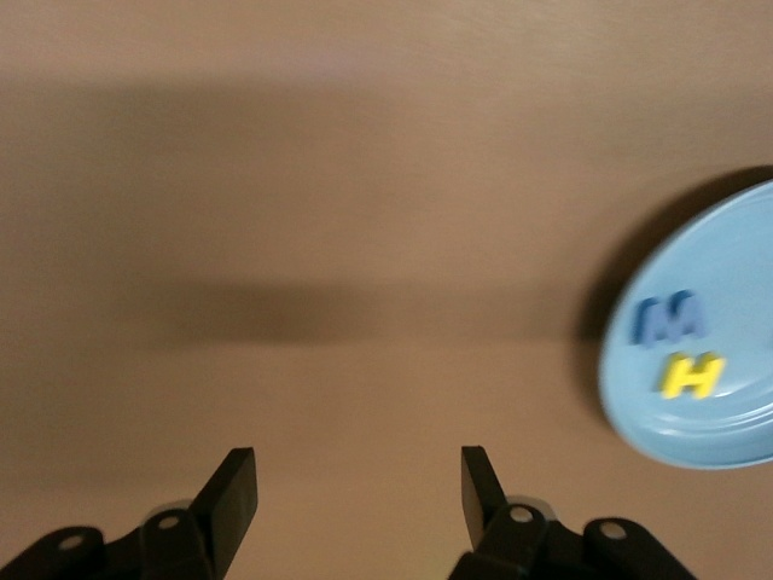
[request] Is the blue plate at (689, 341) less than 50 centimeters from where the fingers end?
[reply] Yep.
